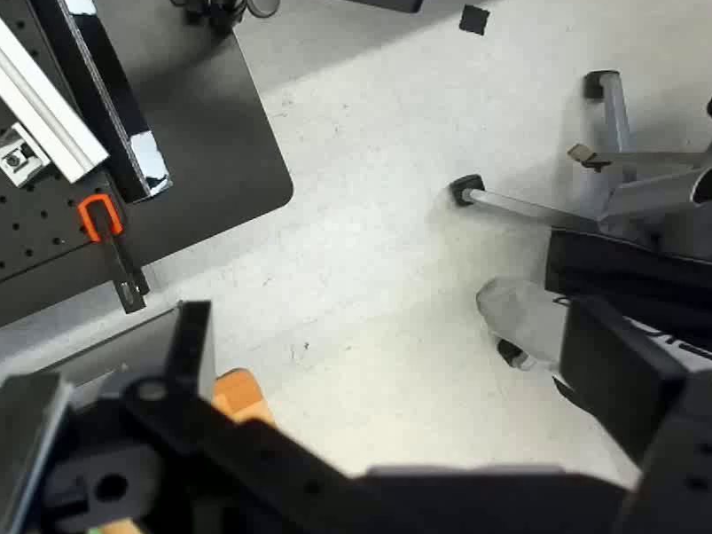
The surface at (x=66, y=521) sits 0.11 m from the camera.
Along the camera's viewing axis, the surface at (x=257, y=426) is 0.10 m out.
Of the surface at (x=199, y=303) and the surface at (x=372, y=390), the more distant from the viewpoint is the surface at (x=372, y=390).
In the real scene, the surface at (x=66, y=521) and the surface at (x=195, y=252) are separated by 1.18 m, point to point.
In camera coordinates, the surface at (x=195, y=252) has a depth of 1.26 m.
